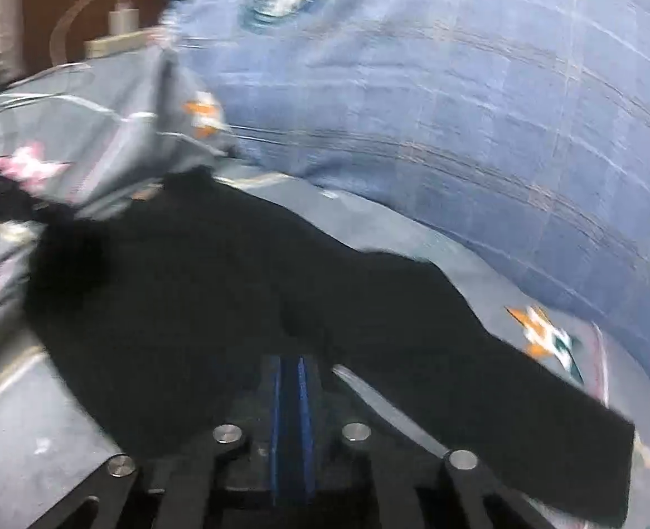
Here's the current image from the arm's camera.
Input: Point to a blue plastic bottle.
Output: There isn't a blue plastic bottle in this view.
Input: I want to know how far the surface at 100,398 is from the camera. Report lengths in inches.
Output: Maybe 6.8 in.
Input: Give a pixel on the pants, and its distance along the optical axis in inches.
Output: 223,272, 10.4 in
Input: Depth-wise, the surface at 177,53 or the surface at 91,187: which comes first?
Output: The surface at 91,187, it seems.
